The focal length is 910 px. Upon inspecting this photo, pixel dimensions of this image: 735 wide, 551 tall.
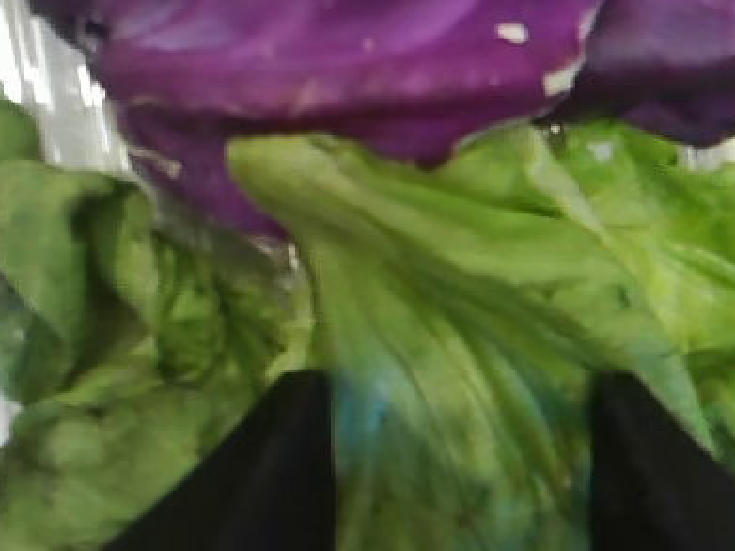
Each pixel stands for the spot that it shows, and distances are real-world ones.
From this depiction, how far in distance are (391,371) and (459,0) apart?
0.044 metres

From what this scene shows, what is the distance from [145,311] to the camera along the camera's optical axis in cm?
12.3

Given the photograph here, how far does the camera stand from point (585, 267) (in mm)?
104

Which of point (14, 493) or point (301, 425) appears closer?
point (301, 425)

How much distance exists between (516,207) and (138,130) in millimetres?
45

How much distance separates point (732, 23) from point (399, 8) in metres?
0.042

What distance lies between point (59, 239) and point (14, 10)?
0.138 ft

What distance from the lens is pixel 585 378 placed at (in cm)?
11.1

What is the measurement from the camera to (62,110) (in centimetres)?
13.9

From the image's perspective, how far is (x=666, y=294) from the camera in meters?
0.128

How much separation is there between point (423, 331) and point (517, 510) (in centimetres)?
2.4

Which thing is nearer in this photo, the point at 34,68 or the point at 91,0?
the point at 91,0

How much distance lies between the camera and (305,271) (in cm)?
11.5

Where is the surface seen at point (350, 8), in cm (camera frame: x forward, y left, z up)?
(10.0, 0.2, 3.0)

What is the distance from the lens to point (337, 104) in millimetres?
101

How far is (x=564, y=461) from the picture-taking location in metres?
0.112

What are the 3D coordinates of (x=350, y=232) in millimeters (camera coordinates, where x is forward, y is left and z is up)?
(107, 2, 5)

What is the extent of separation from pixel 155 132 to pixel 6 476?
0.182ft

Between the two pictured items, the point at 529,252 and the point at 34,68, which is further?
the point at 34,68

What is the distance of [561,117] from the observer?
0.403ft

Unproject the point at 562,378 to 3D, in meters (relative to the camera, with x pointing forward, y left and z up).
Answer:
(0.111, -0.024, -0.013)
